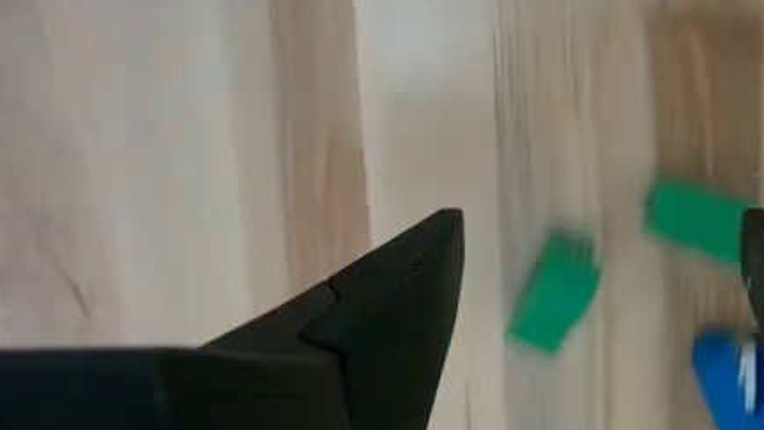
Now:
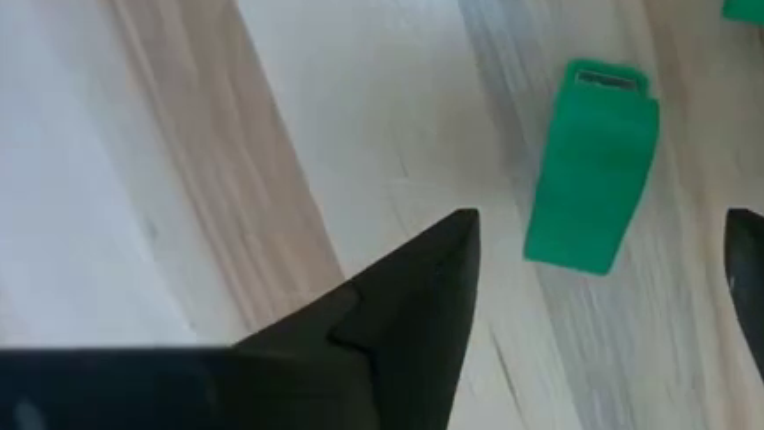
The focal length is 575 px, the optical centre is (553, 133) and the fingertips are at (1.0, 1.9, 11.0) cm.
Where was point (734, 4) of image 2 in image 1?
[647, 226]
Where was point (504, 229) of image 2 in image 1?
[491, 325]
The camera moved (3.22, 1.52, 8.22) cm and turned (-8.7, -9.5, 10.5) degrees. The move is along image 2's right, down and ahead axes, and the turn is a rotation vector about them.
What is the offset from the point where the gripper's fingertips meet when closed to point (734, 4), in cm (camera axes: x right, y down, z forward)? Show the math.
In image 1: (647, 226)
Lens distortion: small
With the camera's turn undone = (647, 226) rotated by (8.7, 9.5, -10.5) degrees = (755, 112)
Shift in y = 112 − 4 = 108 px
Pixels from centre = 112 − 133 = -21 px
Depth = (focal length × move down − pixels from centre × move ahead) / shift = (575 × 1.52 − (-21) × 8.22) / 108 = (874 − (-172.62)) / 108 = 1046.62 / 108 = 9.7 cm
Right of the camera = (x − centre x) × depth / focal length = (734 − 553) × 9.7 / 575 = 3.1 cm
Down from the camera = (y − centre y) × depth / focal length = (4 − 133) × 9.7 / 575 = -2.2 cm
From the fingertips = (right, down, depth) − fingertips = (3.1, -2.2, 9.7) − (1.0, 1.9, 11.0) = (2.1, -4.1, -1.3) cm
Is that point where the fingertips would close? no
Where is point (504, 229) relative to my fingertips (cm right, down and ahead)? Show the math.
In image 1: (491, 325)
Lens distortion: small
With the camera's turn undone = (491, 325) rotated by (8.7, 9.5, -10.5) degrees = (614, 231)
Shift in x = 614 − 504 = 110 px
Pixels from centre = 614 − 553 = 61 px
Depth = (focal length × move right − pixels from centre × move ahead) / shift = (575 × 3.22 − 61 × 8.22) / 110 = (1851.5 − 501.42) / 110 = 1350.08 / 110 = 12.3 cm
Right of the camera = (x − centre x) × depth / focal length = (504 − 553) × 12.3 / 575 = -1.0 cm
Down from the camera = (y − centre y) × depth / focal length = (229 − 133) × 12.3 / 575 = 2.1 cm
From the fingertips = (right, down, depth) − fingertips = (-1.0, 2.1, 12.3) − (1.0, 1.9, 11.0) = (-2.0, 0.2, 1.3) cm
Is that point where the fingertips would close? maybe
